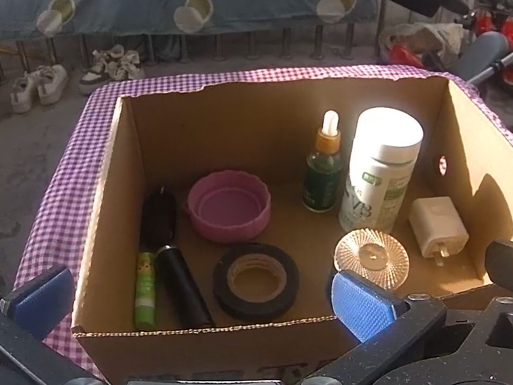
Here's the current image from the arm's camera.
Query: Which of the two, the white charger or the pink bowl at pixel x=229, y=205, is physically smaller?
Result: The white charger.
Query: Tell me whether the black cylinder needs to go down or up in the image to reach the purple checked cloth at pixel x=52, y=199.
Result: Up.
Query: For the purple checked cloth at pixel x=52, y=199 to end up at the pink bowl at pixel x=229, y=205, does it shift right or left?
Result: Right.
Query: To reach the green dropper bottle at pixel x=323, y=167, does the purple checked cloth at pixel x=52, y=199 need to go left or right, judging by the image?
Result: Right.
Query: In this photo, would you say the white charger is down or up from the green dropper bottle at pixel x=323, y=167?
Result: Down.
